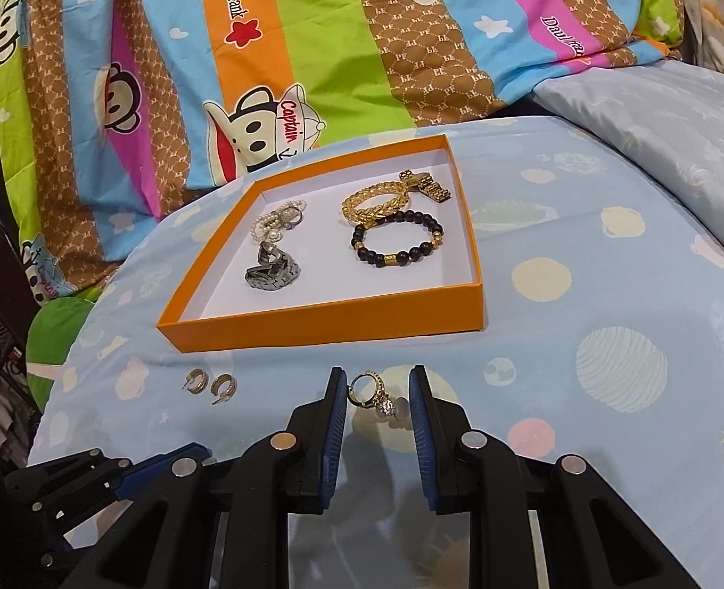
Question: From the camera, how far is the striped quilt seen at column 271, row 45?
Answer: Roughly 443 mm.

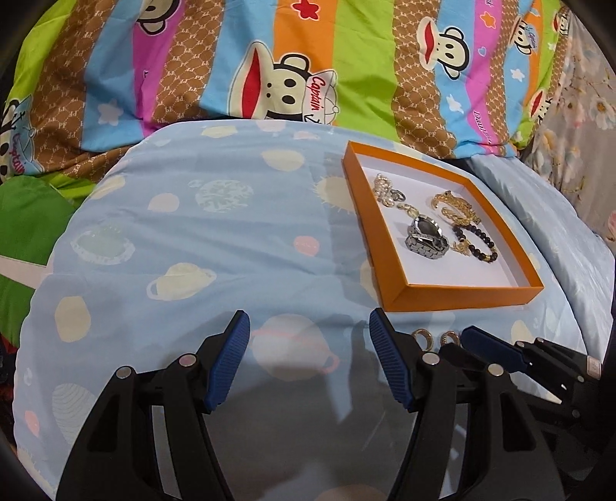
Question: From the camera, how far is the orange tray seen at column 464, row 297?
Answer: Roughly 141 mm.

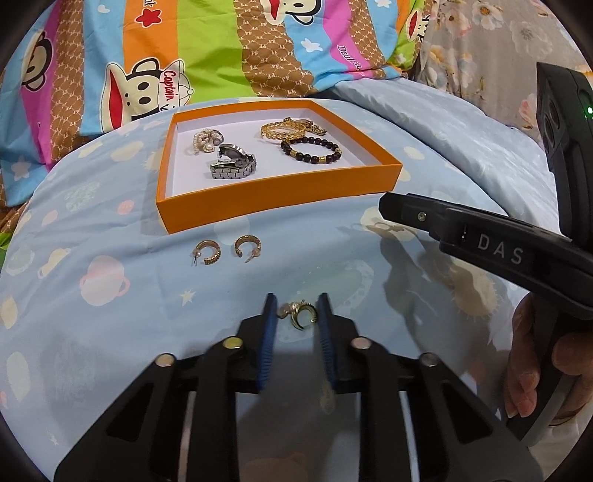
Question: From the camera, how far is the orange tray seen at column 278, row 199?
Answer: Roughly 165 mm.

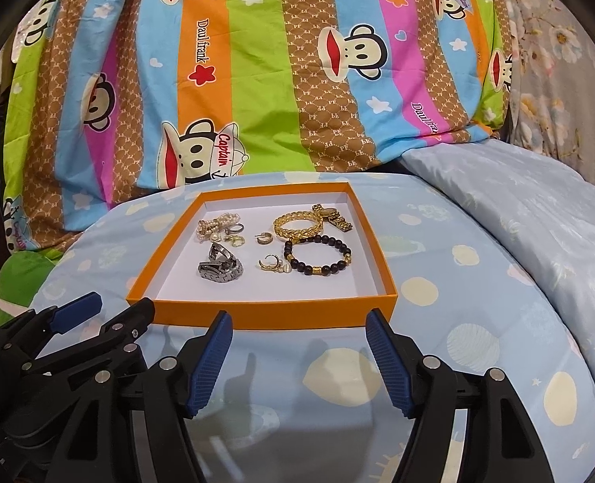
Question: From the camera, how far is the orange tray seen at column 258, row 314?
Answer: Roughly 157 mm.

